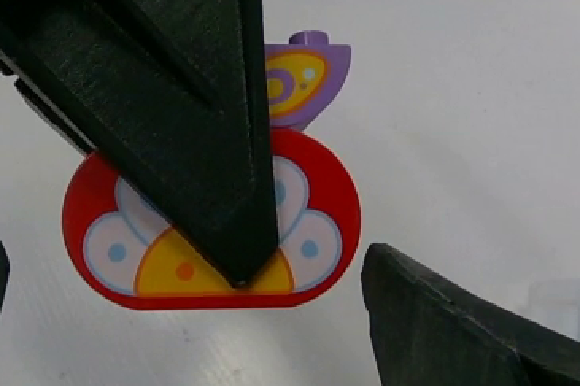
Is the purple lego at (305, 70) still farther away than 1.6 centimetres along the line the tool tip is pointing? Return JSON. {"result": true}
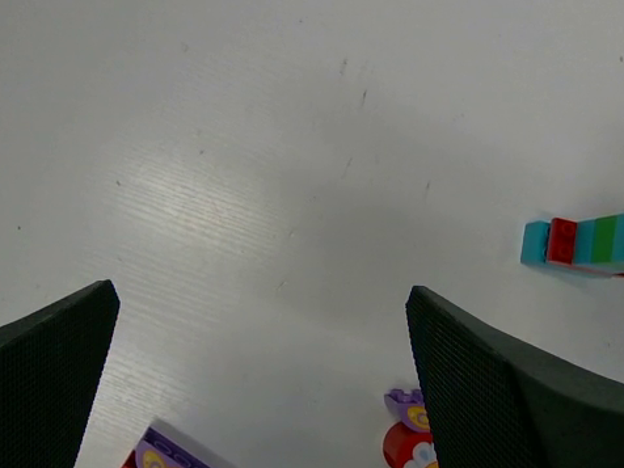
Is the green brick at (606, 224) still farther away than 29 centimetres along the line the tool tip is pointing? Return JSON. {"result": false}
